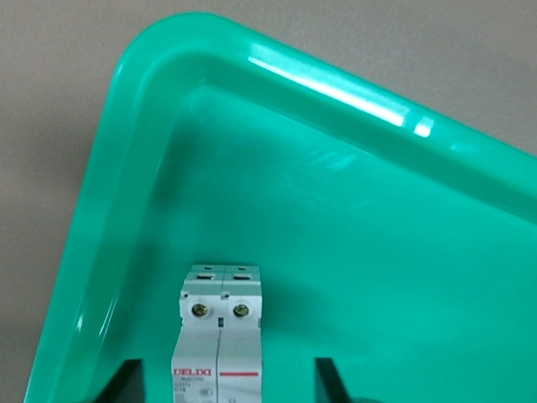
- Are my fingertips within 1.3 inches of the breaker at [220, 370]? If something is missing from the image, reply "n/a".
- yes
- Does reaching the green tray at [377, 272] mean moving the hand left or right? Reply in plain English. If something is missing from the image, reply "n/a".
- Right, as far as I can tell.
